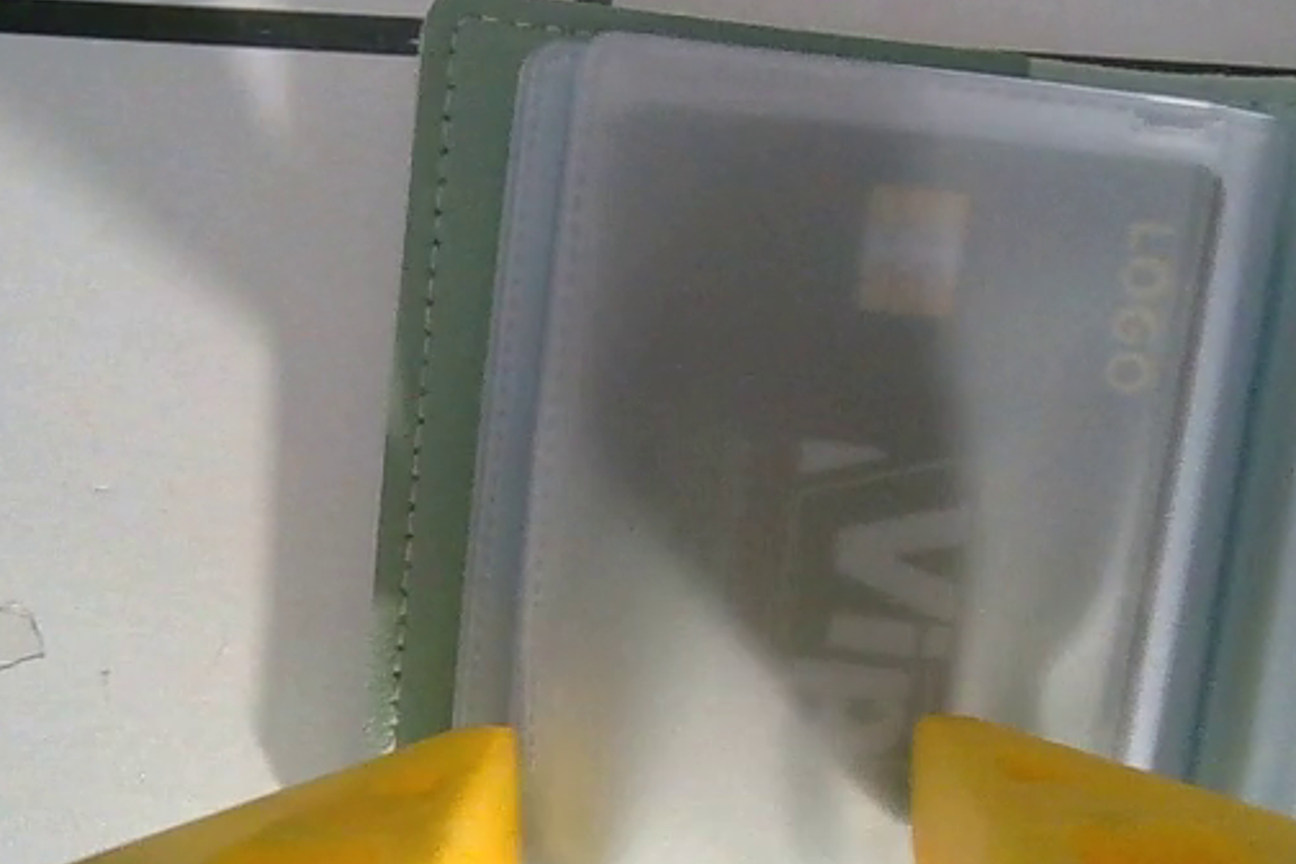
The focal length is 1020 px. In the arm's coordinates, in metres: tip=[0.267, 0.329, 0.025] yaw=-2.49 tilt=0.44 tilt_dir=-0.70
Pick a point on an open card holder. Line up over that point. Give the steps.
Open card holder: pixel (417, 366)
Spot straight below the gripper: (714, 776)
Gap right in the image ≈ -0.032 m
Gap up in the image ≈ 0.039 m
Image right, in the arm's axes = (cos(yaw), sin(yaw)) = (cos(-2.49), sin(-2.49)) = (-0.795, -0.606)
Image up, in the arm's axes = (-sin(yaw), cos(yaw)) = (0.606, -0.795)
Move = gap right × image right + gap up × image up = -0.032 × (-0.795, -0.606) + 0.039 × (0.606, -0.795) = (0.049, -0.012) m
New position = tip + move = (0.267, 0.329) + (0.049, -0.012) = (0.316, 0.317) m
Length of the move = √(0.049² + (-0.012)²) = 0.050 m
Already lined up (within 0.02 m)? 0.050 ≥ 0.02, so no
